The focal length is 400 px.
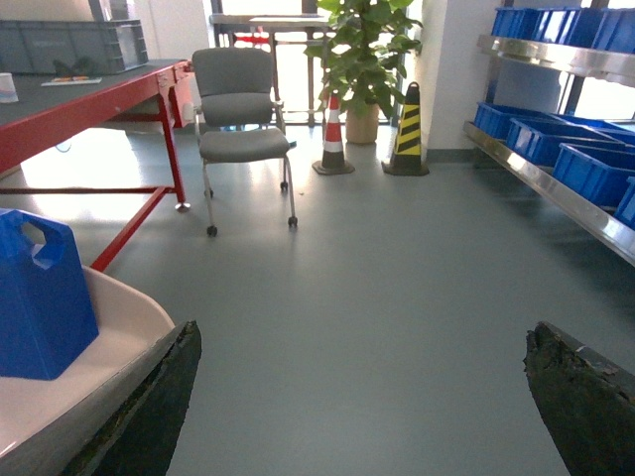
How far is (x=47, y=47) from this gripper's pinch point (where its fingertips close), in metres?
2.390

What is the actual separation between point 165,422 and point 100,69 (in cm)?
226.5

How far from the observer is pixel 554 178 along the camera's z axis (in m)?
2.028

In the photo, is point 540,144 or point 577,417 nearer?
point 577,417

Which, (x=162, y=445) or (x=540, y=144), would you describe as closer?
(x=162, y=445)

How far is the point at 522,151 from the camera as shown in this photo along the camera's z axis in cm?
235.9

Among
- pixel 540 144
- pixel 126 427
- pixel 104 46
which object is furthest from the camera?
pixel 540 144

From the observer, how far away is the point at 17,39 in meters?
1.846

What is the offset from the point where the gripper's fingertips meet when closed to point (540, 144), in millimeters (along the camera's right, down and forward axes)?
(1181, -591, 2063)

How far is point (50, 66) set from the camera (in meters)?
1.886

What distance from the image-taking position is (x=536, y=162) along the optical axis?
2.218 metres

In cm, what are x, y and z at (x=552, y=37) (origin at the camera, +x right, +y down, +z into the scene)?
(116.5, -107.6, 200.2)

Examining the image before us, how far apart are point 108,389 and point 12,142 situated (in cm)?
131.9

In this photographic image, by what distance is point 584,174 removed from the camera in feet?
5.933

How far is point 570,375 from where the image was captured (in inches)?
3.19

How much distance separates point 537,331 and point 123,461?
91 millimetres

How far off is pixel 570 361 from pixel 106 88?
187.2 centimetres

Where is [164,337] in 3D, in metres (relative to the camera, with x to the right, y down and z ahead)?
(-0.036, 0.020, 0.089)

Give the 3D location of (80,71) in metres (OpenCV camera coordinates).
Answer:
(-1.153, -0.835, 1.866)

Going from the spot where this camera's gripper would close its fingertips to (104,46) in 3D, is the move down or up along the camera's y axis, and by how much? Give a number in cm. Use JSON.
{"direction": "up", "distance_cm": 97.0}

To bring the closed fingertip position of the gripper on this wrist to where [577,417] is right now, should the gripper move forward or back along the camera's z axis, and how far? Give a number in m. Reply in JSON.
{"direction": "back", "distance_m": 0.022}

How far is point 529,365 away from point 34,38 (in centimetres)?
245.4

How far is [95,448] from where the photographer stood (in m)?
0.063

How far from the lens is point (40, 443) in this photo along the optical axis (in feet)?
0.211

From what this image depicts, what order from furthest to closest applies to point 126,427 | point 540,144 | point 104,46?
point 540,144 → point 104,46 → point 126,427

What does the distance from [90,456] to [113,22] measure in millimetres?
2334

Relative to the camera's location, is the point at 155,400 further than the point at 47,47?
No
